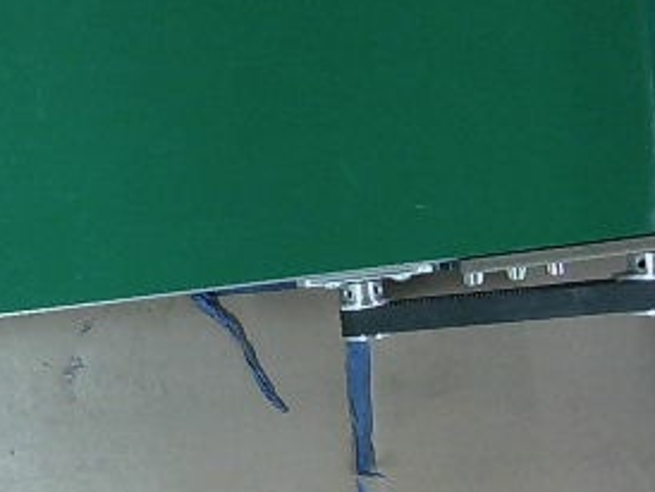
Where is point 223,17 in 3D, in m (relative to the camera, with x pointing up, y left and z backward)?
(0.078, 0.036, -0.381)

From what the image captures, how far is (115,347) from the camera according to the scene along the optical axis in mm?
453

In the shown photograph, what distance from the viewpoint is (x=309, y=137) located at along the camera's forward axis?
1.253 ft

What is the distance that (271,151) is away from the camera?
382 mm

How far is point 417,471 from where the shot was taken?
1.501 ft

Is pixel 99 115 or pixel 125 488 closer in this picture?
pixel 99 115

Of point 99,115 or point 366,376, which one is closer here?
point 99,115

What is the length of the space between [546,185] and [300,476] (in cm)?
16.2

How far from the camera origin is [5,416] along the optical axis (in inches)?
17.82

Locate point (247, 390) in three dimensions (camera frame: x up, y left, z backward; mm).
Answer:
(-60, 33, -455)

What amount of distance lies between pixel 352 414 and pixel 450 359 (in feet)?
0.15

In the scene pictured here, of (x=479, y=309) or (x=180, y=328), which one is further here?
(x=180, y=328)

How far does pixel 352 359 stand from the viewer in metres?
0.46

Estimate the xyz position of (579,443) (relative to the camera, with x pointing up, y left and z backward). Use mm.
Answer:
(-81, -103, -459)

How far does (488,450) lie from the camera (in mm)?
458

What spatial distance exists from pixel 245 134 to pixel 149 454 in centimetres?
15.2

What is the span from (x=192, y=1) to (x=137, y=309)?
0.14m

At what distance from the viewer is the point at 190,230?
14.97 inches

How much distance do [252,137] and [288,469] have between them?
0.494 feet

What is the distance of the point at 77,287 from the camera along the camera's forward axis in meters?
0.38
